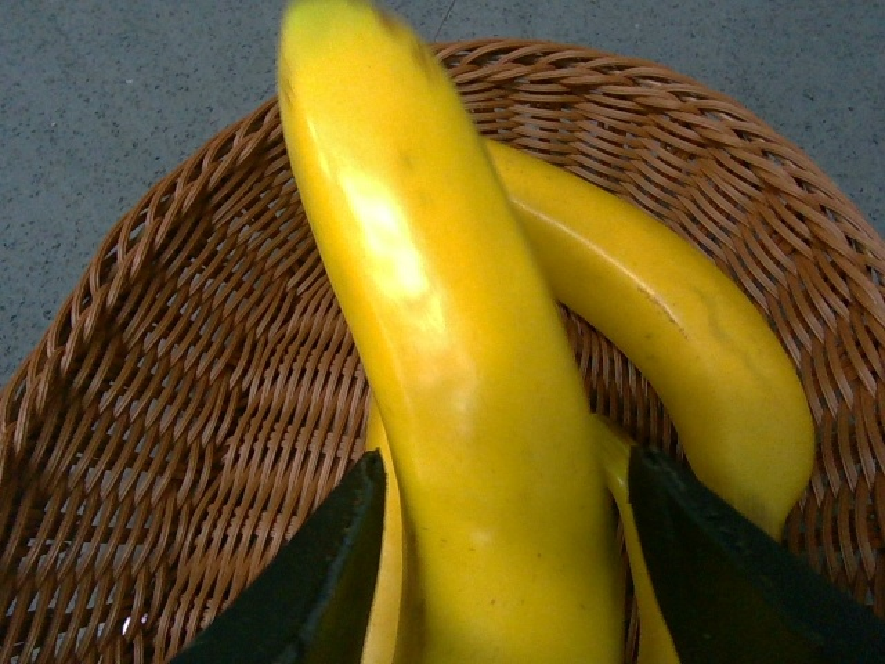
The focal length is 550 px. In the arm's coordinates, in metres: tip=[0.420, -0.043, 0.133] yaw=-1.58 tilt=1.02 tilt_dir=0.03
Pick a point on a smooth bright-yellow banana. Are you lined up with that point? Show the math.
Smooth bright-yellow banana: pixel (443, 389)
Where the gripper would land if it went straight down: (486, 462)
Error right in the image: about -0.007 m
Error up in the image: about 0.007 m
Image right, in the arm's axes = (cos(yaw), sin(yaw)) = (cos(-1.58), sin(-1.58)) = (-0.009, -1.000)
Image up, in the arm's axes = (-sin(yaw), cos(yaw)) = (1.000, -0.009)
Move = error right * image right + error up * image up = -0.007 * (-0.009, -1.000) + 0.007 * (1.000, -0.009) = (0.007, 0.007) m
Target = tip + move = (0.420, -0.043) + (0.007, 0.007) = (0.427, -0.036) m
Length of the move = sqrt(0.007^2 + 0.007^2) = 0.010 m
Lined up (within 0.02 m)? 0.010 < 0.02, so yes
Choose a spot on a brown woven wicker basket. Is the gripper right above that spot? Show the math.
Brown woven wicker basket: pixel (166, 360)
Where the gripper would land if it went straight down: (486, 462)
Error right in the image: about -0.109 m
Error up in the image: about 0.055 m
Image right, in the arm's axes = (cos(yaw), sin(yaw)) = (cos(-1.58), sin(-1.58)) = (-0.009, -1.000)
Image up, in the arm's axes = (-sin(yaw), cos(yaw)) = (1.000, -0.009)
Move = error right * image right + error up * image up = -0.109 * (-0.009, -1.000) + 0.055 * (1.000, -0.009) = (0.056, 0.109) m
Target = tip + move = (0.420, -0.043) + (0.056, 0.109) = (0.476, 0.066) m
Length of the move = sqrt(0.056^2 + 0.109^2) = 0.123 m
Lined up (within 0.02 m)? 0.123 >= 0.02, so no
